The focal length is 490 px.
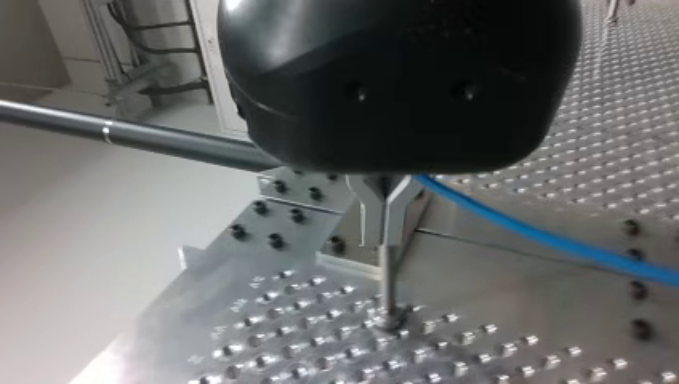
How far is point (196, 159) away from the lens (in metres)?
0.521

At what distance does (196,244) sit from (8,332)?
49.6 centimetres

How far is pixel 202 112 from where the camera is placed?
83.57 inches

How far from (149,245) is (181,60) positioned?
1025mm

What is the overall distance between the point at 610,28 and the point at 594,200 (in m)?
0.440

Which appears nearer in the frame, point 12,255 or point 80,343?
point 80,343

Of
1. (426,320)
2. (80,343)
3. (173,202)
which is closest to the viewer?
(426,320)

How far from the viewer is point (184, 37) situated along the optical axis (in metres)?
2.035

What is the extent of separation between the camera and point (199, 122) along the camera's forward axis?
6.711ft

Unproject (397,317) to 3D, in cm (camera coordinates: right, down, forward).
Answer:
(2.8, 5.9, 25.9)

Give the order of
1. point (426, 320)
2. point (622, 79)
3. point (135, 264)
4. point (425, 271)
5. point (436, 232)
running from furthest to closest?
point (135, 264) > point (622, 79) > point (436, 232) > point (425, 271) > point (426, 320)

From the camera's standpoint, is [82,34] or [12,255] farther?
[82,34]

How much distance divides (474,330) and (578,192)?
160 mm

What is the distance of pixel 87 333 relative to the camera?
1.186 meters

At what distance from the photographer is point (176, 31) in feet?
6.661

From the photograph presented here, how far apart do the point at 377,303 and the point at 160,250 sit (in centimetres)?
126.4

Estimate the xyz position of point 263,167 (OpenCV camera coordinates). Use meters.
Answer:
(-0.081, -0.040, 0.485)

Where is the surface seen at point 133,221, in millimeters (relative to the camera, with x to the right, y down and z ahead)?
(-662, 46, 1530)

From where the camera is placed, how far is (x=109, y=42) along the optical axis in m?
1.936

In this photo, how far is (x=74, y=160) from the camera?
186.5 centimetres

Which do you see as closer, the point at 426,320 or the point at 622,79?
the point at 426,320

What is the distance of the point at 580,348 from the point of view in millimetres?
243

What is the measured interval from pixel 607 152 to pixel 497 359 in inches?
9.61
